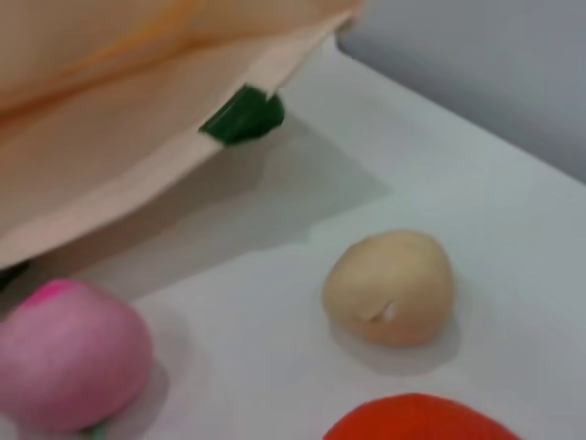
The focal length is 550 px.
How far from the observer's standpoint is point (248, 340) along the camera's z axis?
272 millimetres

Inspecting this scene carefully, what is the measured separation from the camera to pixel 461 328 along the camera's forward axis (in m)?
0.268

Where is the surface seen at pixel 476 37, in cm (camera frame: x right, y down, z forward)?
(12.6, -13.1, 39.7)

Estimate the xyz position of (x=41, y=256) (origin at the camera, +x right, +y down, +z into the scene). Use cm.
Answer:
(-14.9, 2.0, 32.4)

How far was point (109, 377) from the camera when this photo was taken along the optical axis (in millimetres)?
220

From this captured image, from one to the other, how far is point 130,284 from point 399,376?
151 millimetres

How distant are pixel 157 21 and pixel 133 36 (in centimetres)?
1.8

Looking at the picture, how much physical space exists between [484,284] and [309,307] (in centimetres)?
9.1

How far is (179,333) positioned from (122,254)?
70 mm

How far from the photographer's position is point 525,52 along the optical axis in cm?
37.2

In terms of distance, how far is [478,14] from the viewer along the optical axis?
0.389 metres

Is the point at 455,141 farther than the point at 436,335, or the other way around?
the point at 455,141

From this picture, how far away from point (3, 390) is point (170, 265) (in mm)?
117

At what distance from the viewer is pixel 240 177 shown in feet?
1.185

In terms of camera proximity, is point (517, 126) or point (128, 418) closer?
point (128, 418)

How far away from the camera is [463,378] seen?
9.83 inches

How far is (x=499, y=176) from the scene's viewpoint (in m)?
0.345

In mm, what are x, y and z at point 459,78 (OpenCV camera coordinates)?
(121, -108, 422)

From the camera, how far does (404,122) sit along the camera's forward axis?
0.395 meters

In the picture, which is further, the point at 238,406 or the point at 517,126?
the point at 517,126

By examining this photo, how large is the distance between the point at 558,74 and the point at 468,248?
0.470 feet
